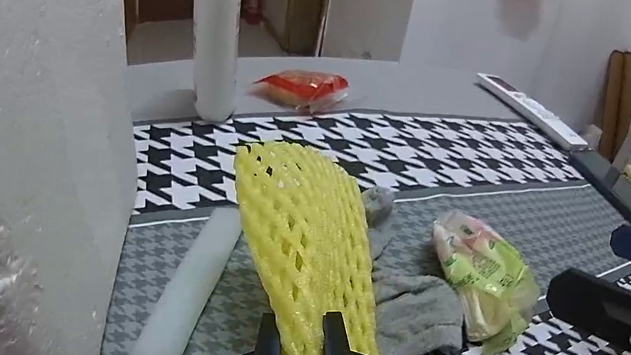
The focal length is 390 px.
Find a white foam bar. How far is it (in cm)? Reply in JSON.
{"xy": [158, 350], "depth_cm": 15.6}
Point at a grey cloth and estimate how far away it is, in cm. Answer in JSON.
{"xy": [418, 312], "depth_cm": 18.1}
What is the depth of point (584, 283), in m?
0.102
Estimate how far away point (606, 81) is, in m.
1.586
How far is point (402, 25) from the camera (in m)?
1.241
